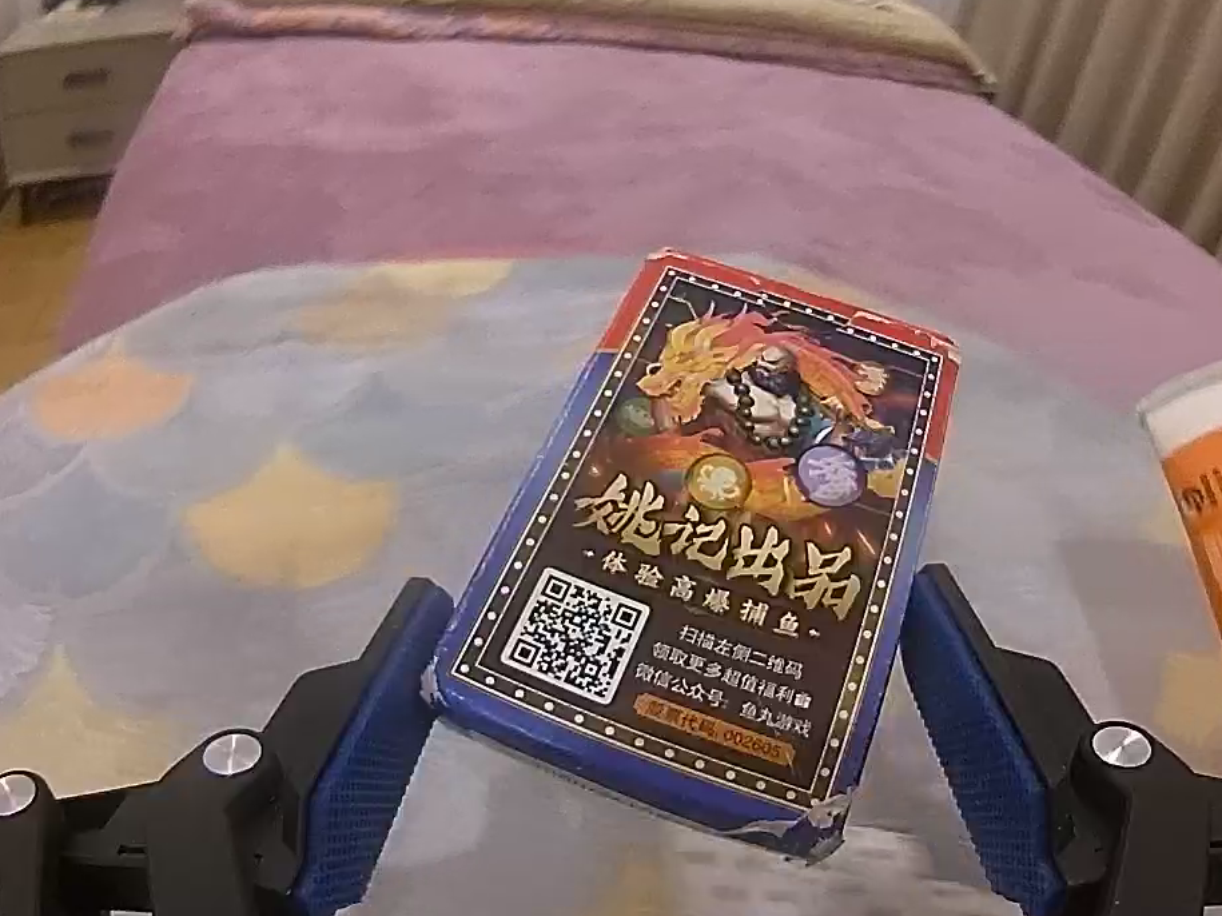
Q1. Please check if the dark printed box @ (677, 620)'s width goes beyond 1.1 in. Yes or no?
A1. Yes.

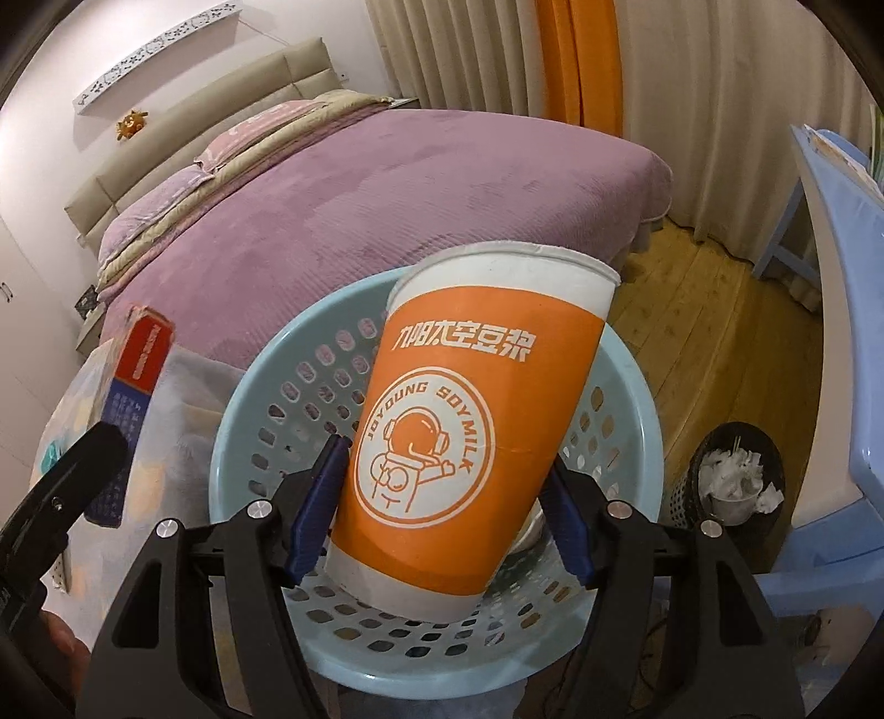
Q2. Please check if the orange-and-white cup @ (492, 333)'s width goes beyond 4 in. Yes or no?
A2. No.

